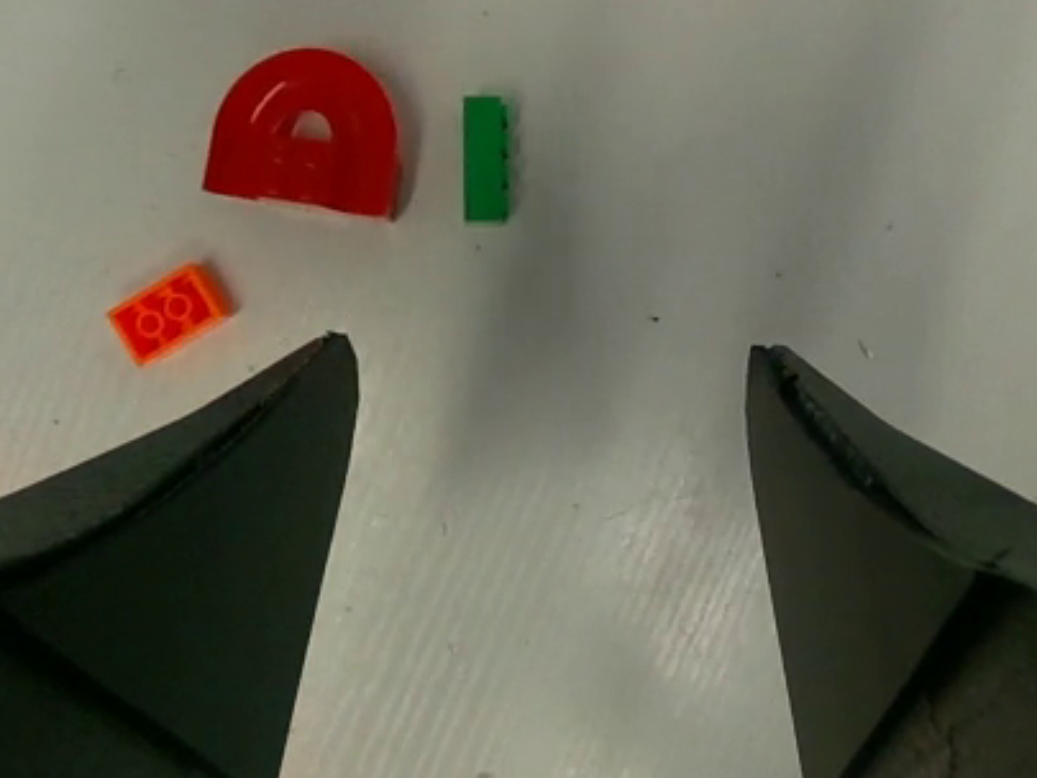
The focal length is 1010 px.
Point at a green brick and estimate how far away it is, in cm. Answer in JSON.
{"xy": [485, 119], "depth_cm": 25.3}
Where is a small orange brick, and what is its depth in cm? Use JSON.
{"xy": [185, 305], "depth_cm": 25.0}
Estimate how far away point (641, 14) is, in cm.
27.1
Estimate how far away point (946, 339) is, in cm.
27.2
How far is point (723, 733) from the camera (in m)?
0.262
